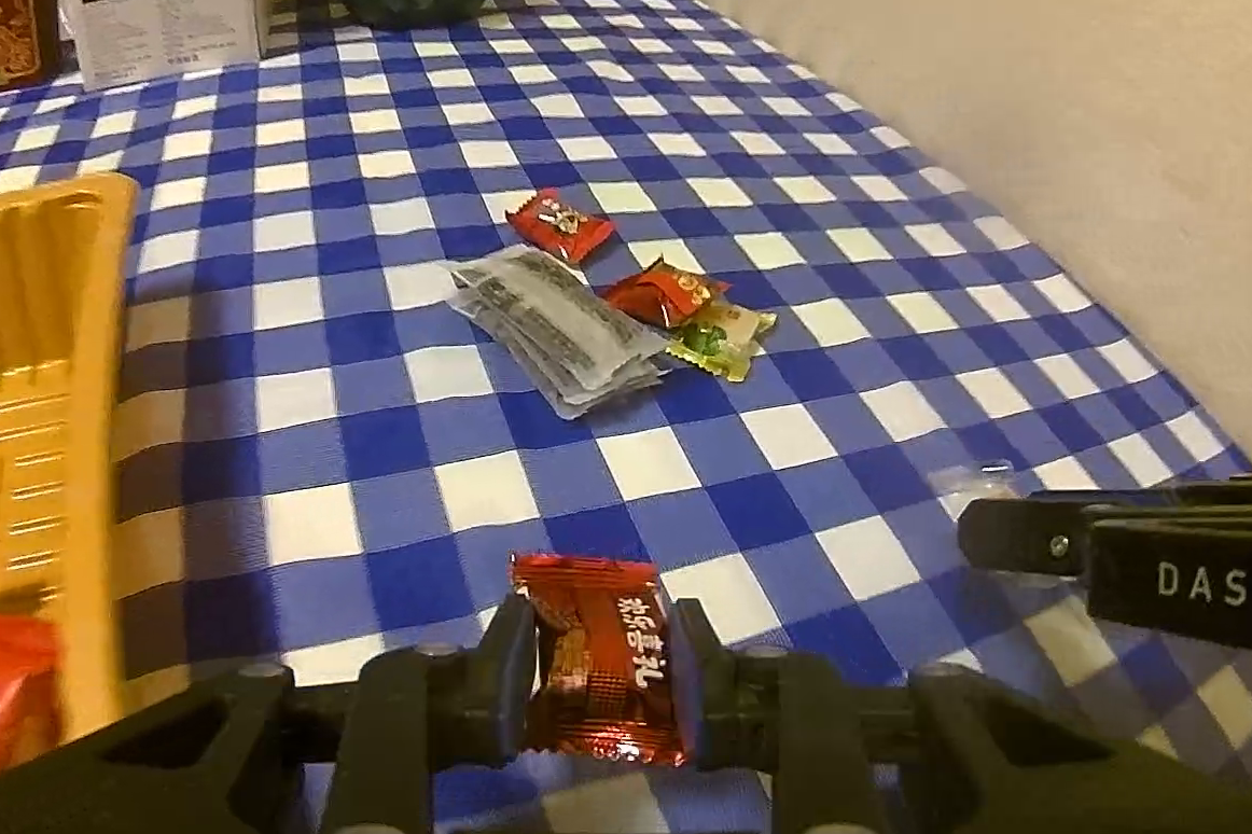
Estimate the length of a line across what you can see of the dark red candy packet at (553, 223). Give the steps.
True size: about 3.8 cm
Edges: (522, 206), (598, 247)
Size in the image = sqrt((598 - 522)^2 + (247 - 206)^2) = 86 px
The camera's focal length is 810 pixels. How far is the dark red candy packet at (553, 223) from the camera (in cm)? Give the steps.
Depth = focal length * true size / size in the image = 810 * 3.8 / 86 = 35.8 cm
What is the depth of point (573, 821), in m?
0.177
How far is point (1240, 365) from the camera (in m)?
0.315
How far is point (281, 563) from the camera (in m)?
0.218
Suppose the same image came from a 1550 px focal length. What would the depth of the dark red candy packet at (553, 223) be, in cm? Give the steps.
Depth = focal length * true size / size in the image = 1550 * 3.8 / 86 = 68.5 cm
